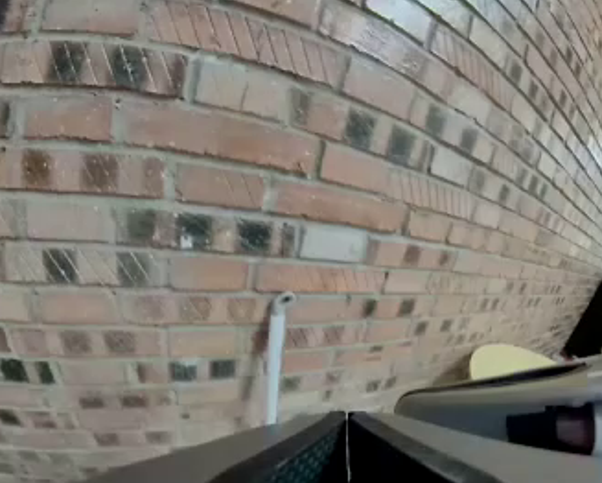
Q: Would you say the spot at pixel (120, 391) sits under 210 millimetres away from the camera?
A: No.
Q: What depth would a depth sensor at the camera report for the spot at pixel (127, 229)? (in millimetres) Write numbers in words.
A: Three hundred forty millimetres.
Q: If I'm looking through this camera, how far away is the spot at pixel (544, 211)? (in millimetres) Write numbers in words.
A: Six hundred thirty-nine millimetres.
Q: Compute the depth of the spot at pixel (319, 459) in camera coordinates. (in millimetres) Write numbers in words.
A: Seventy-six millimetres.
Q: Depth of the spot at pixel (523, 463) from the viewer? (in millimetres) Write numbers in words.
A: Forty-four millimetres.
Q: How far is the spot at pixel (304, 85) from where the picture was taken? (in millimetres) Write numbers in words.
A: Three hundred forty-eight millimetres.
Q: Distance of the spot at pixel (555, 155) from camera < 340 millimetres?
A: No.
